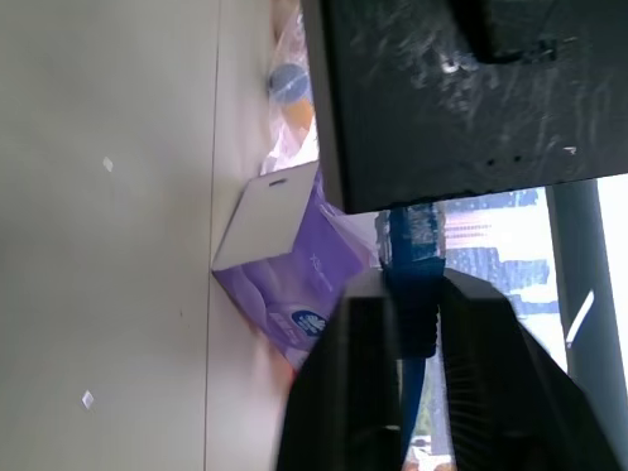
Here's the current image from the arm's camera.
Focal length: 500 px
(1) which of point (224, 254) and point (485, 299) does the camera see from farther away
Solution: point (224, 254)
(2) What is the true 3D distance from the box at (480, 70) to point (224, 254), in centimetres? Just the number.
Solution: 25.7
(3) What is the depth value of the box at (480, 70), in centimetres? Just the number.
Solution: 7.1
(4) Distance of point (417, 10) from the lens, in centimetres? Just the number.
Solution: 6.8
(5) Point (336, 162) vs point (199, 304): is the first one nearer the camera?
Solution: Yes.
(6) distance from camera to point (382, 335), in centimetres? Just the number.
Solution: 7.0
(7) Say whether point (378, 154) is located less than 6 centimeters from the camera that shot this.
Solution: No.
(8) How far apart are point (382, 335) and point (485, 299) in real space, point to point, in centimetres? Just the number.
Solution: 1.8
